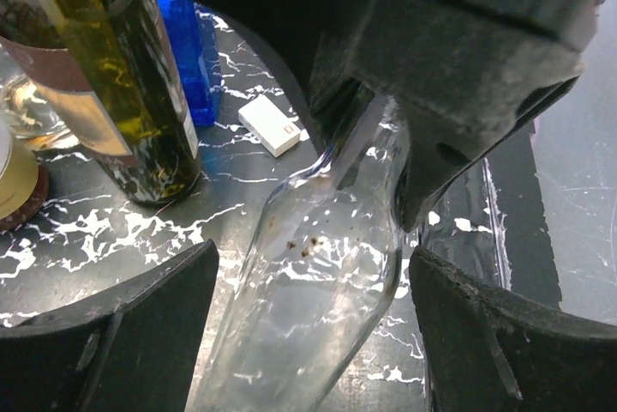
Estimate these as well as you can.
Input: What is the projected distance from the fingertips to the blue container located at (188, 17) along the approach direction?
Output: ~177 millimeters
Input: Is the blue container right of the gripper or left of it?
Output: left
Input: So how far away from us is the wine bottle located at (89, 47) in this picture?
Output: ~163 millimeters
